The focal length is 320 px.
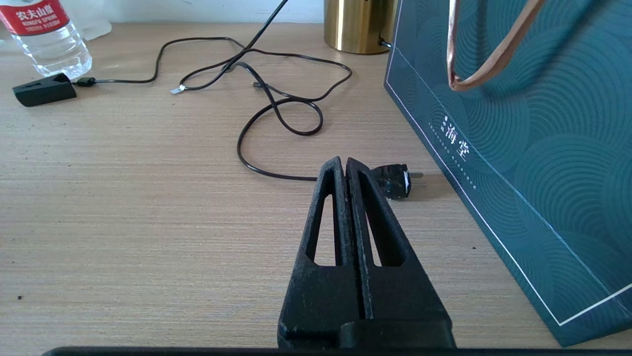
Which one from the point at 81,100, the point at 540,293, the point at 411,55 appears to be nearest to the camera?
the point at 540,293

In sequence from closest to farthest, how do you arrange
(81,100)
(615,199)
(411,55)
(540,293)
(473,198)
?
(615,199)
(540,293)
(473,198)
(411,55)
(81,100)

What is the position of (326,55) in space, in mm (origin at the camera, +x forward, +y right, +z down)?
(471, 14, -183)

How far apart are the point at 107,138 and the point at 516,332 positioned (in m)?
0.422

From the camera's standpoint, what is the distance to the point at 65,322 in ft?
0.716

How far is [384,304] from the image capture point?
0.237ft

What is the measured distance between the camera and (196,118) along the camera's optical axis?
0.376 meters

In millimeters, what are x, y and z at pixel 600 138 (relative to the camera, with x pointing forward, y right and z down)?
(160, 144, -21)

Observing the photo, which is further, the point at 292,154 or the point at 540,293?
the point at 292,154

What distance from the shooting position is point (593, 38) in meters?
0.154

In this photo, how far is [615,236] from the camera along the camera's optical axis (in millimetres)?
161

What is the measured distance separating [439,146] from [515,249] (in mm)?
114

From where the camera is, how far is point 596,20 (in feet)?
0.496

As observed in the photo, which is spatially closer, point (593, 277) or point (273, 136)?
point (593, 277)

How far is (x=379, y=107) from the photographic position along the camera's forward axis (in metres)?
0.388

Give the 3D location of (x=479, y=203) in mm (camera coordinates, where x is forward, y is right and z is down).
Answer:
(266, 137, 20)

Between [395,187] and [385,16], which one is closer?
[395,187]

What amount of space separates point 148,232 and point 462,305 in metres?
0.254

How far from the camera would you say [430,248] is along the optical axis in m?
0.261

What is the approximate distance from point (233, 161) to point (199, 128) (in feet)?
0.238

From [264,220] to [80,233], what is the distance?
15.5cm

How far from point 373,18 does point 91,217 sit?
0.416m

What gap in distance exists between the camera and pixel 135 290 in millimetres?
234
